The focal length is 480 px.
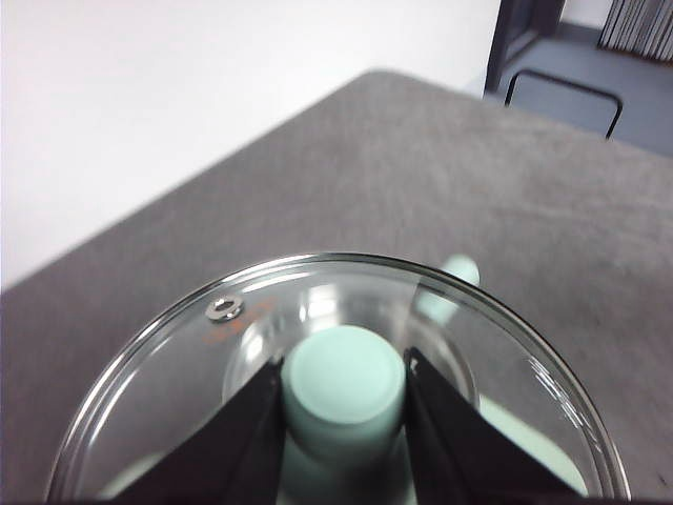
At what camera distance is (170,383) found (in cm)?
16.3

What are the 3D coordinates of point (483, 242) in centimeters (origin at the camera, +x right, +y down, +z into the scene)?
(17.0, -1.3, 58.6)

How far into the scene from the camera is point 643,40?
2.750 m

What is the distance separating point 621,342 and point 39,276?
62.5cm

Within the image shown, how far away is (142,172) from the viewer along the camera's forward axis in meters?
0.596

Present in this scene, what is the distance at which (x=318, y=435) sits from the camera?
103 millimetres

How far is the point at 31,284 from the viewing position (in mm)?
522

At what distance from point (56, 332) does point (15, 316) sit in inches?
2.12

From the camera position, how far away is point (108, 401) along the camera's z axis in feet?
0.506

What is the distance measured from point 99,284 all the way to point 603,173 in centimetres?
67.7

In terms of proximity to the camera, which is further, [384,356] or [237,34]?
[237,34]

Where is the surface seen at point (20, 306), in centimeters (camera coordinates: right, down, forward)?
(-33.8, 5.6, 50.2)

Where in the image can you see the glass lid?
(337, 380)

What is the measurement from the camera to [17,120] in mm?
455

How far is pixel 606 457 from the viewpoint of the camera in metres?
0.140

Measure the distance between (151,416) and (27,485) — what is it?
320 mm

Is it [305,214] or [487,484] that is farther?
[305,214]
